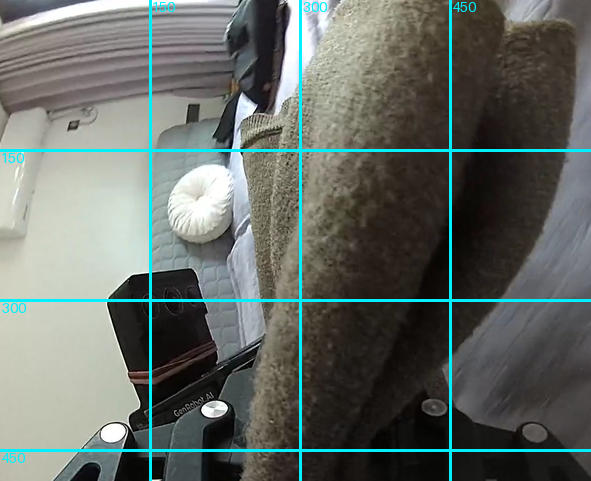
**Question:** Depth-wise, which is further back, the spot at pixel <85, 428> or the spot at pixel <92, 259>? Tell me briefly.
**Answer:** The spot at pixel <92, 259> is deeper.

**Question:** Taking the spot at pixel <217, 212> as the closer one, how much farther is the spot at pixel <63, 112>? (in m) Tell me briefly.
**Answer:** by 0.33 meters

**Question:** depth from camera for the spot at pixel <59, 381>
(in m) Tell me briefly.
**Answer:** I'd say 1.29 meters.

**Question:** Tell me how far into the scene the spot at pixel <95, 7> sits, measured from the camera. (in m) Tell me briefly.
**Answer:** I'd say 1.20 meters.

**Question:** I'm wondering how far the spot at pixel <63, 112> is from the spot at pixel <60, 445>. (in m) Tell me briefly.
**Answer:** 1.97 meters

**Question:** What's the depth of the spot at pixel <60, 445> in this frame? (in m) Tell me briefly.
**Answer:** Approximately 1.18 meters.

